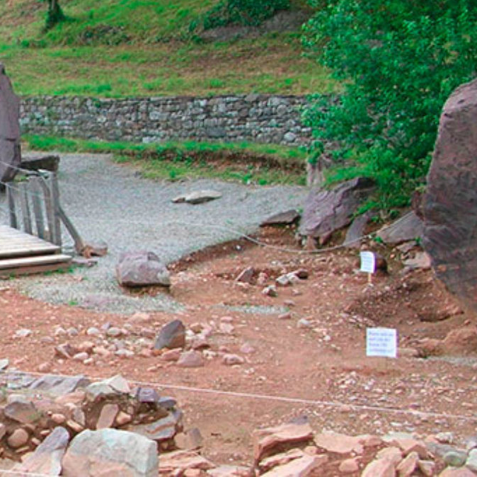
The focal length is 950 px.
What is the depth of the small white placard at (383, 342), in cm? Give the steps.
Edges: (365, 342), (397, 342)
Real span ≈ 26.0 cm
Span in pixels = 397 - 365 = 32 px
Distance from the camera = focal length * real span / span in pixels = 950 * 26.0 / 32 = 771.9 cm
